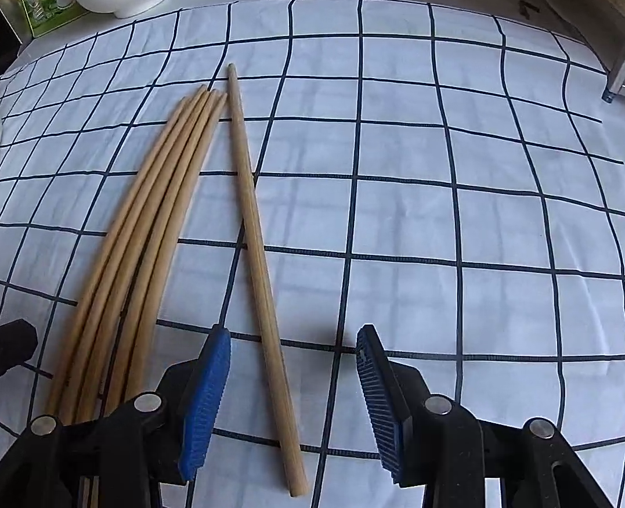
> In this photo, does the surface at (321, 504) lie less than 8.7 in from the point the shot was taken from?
yes
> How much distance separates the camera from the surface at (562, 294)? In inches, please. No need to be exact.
approximately 5 in
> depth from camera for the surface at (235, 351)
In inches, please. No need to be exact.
approximately 5 in
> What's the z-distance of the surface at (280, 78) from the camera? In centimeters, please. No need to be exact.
approximately 20 cm
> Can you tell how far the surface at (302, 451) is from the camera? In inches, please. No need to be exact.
approximately 5 in
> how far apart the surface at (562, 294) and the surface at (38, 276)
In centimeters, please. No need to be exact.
approximately 26 cm
